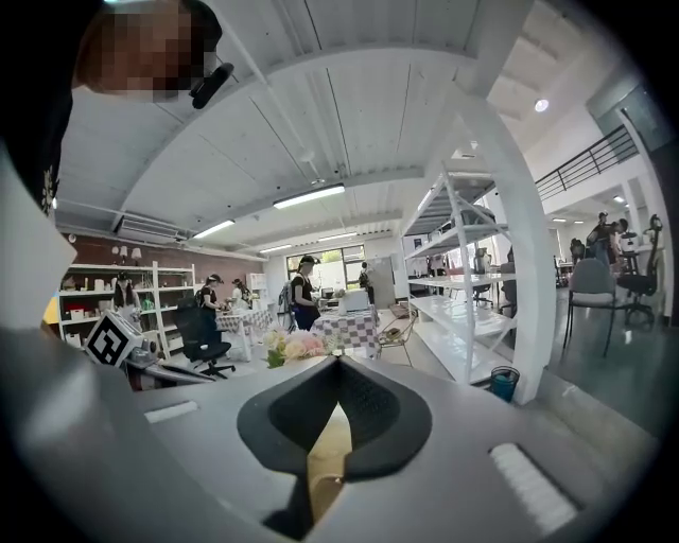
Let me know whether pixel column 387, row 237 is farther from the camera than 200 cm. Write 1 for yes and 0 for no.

1

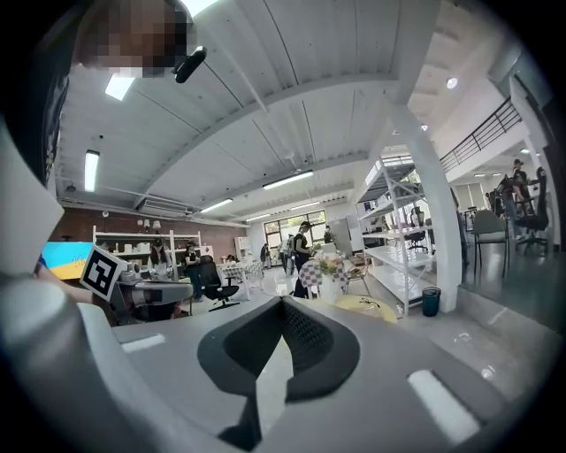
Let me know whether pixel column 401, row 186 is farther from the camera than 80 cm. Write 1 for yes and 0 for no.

1

